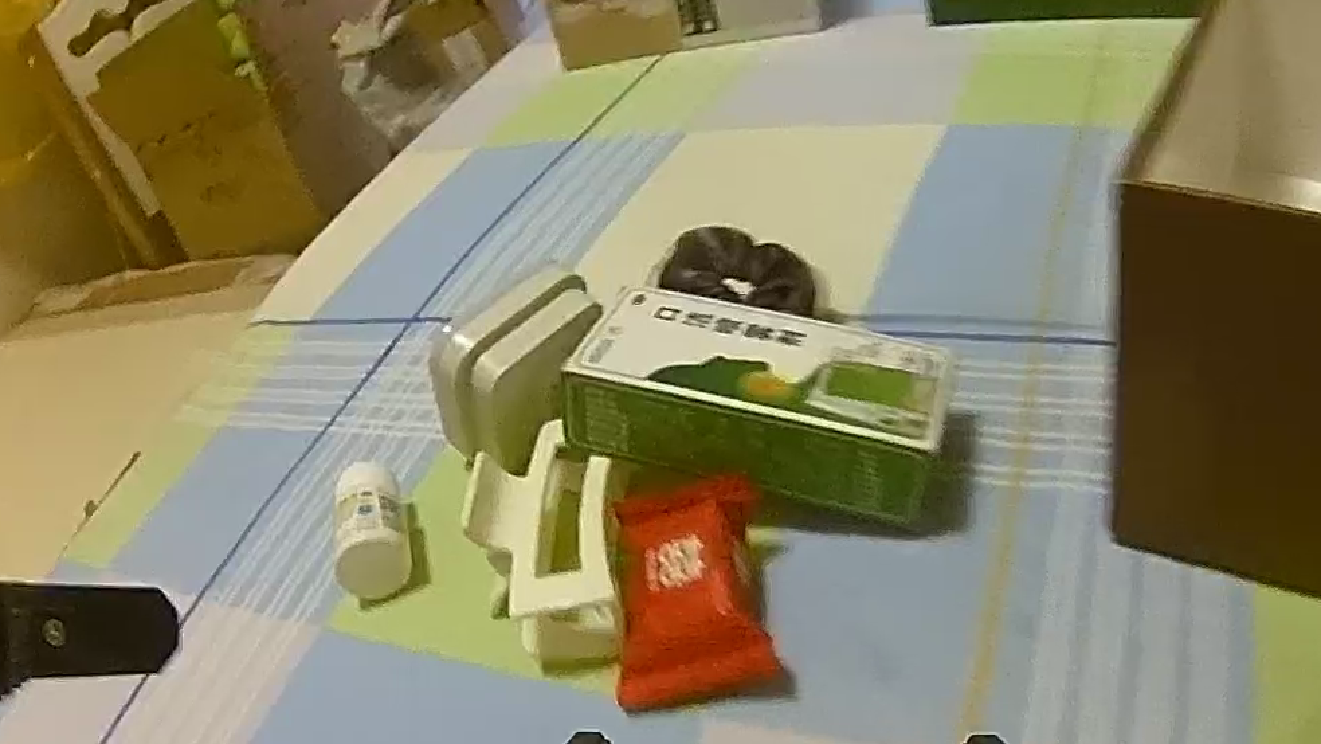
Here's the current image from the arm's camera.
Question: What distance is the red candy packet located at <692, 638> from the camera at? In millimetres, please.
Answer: 271 mm

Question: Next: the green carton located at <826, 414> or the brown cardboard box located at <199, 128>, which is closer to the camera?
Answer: the green carton

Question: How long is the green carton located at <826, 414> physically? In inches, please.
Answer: 4.4 in

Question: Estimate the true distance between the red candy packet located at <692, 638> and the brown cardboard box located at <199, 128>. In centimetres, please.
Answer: 120.2 cm

